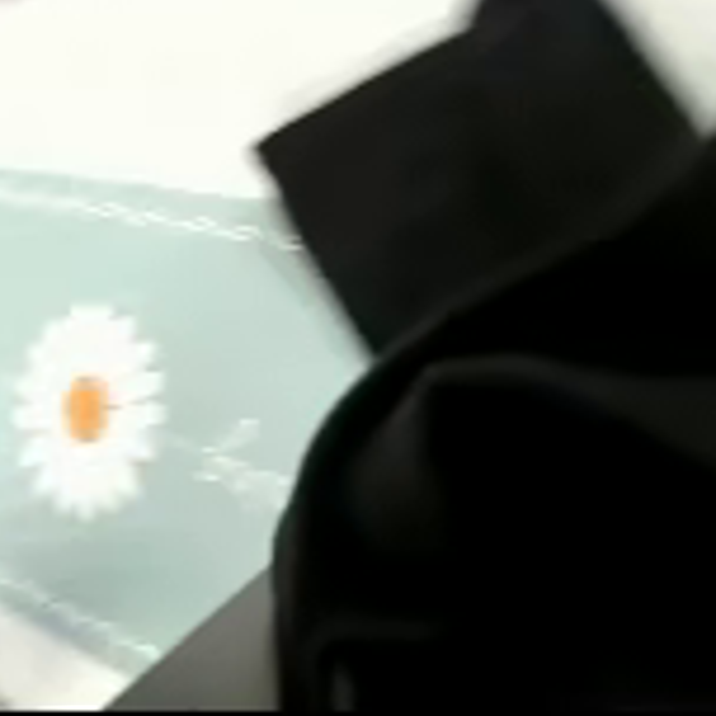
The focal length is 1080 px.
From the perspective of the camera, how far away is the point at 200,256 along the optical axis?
1.905 feet

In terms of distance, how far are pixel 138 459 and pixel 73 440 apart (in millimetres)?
57

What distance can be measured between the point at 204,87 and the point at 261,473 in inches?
8.40

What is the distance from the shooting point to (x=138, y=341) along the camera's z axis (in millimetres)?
604

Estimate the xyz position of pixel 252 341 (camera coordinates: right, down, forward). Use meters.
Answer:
(-0.055, -0.009, 0.555)

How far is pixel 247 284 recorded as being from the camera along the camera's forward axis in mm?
560

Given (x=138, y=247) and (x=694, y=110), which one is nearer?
(x=694, y=110)

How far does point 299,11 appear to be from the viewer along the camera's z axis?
21.92 inches

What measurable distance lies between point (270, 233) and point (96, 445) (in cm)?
17.0

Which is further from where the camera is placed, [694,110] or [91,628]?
[91,628]

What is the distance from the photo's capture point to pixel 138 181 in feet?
2.01

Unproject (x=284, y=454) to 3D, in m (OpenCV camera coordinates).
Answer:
(-0.037, 0.048, 0.538)

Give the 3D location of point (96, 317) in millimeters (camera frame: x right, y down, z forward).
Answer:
(-154, -24, 628)

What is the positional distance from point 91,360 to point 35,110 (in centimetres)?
16.9

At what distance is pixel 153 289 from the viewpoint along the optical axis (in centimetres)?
60.0

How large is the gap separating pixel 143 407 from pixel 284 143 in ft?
0.55

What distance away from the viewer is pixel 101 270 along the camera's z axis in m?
0.63

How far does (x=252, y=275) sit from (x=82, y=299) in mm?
135

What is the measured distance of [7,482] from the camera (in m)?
0.66

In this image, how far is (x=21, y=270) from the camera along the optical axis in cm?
67.1

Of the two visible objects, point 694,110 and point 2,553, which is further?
point 2,553
